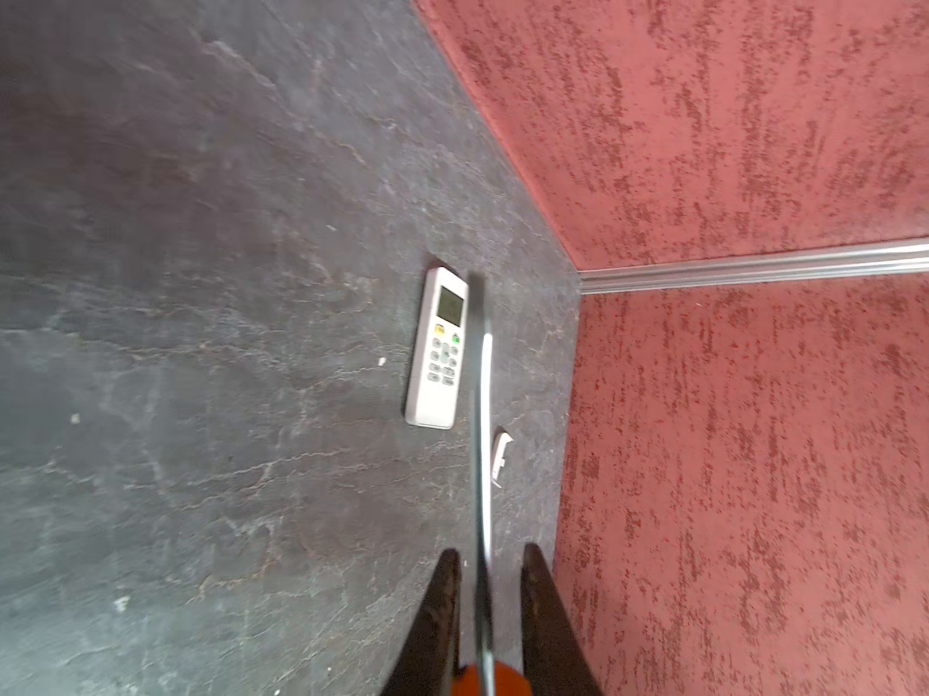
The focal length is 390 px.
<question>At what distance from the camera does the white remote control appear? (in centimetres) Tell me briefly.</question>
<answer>Looks like 34.1 centimeters.</answer>
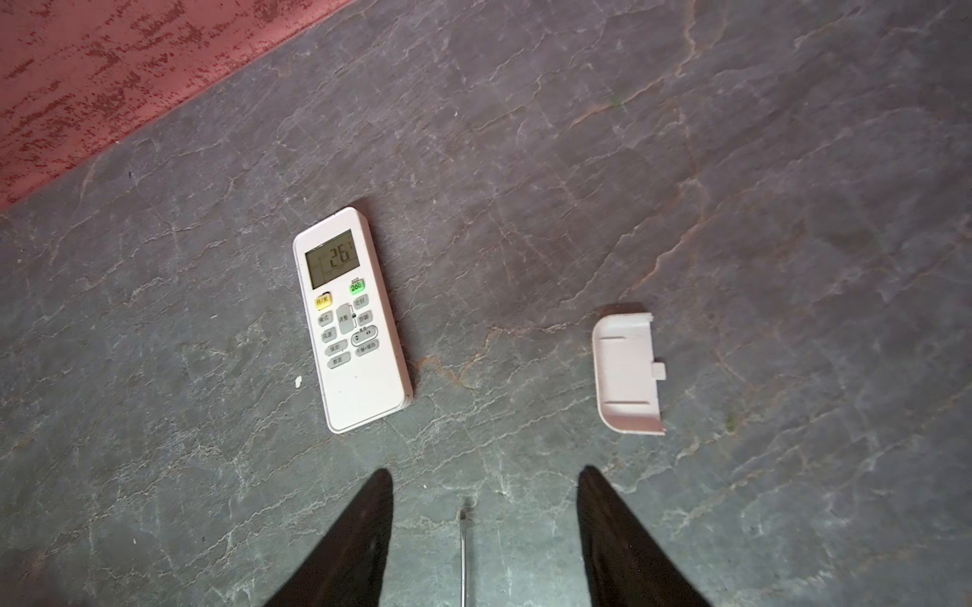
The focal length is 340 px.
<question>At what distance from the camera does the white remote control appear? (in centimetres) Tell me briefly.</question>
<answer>Looks like 20.6 centimeters.</answer>
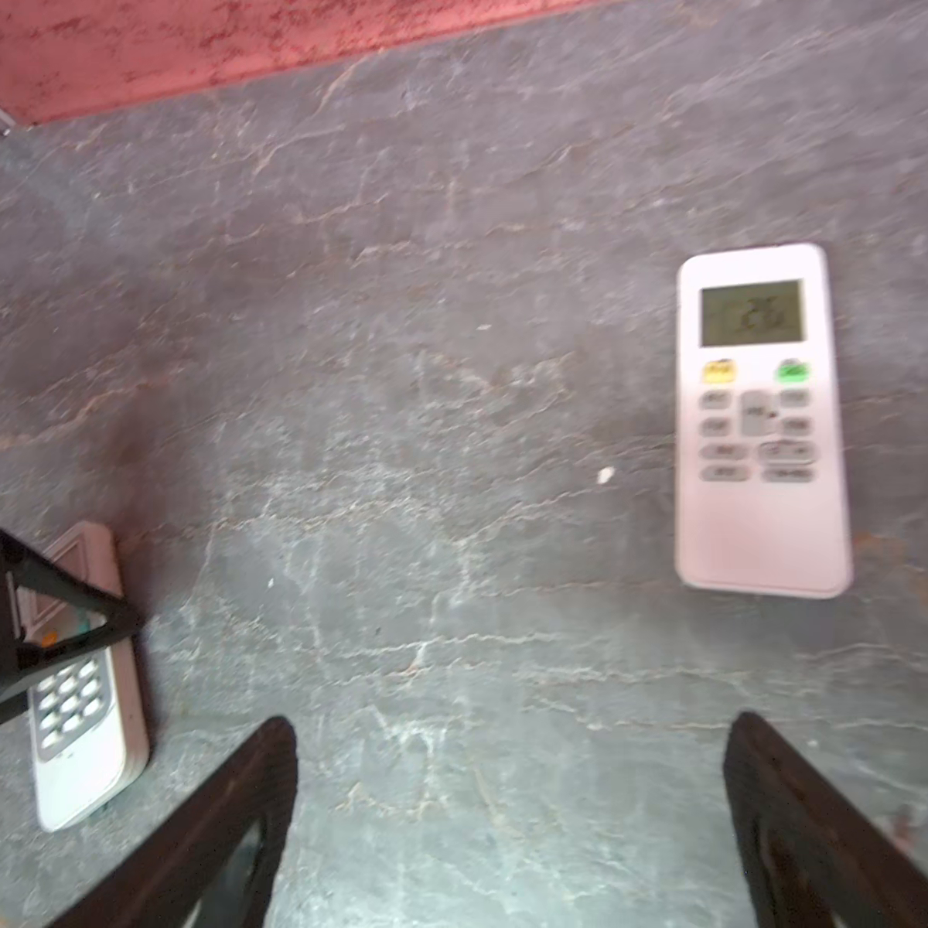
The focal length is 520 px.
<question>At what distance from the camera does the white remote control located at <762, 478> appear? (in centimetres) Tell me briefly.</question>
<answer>Looks like 18.7 centimeters.</answer>
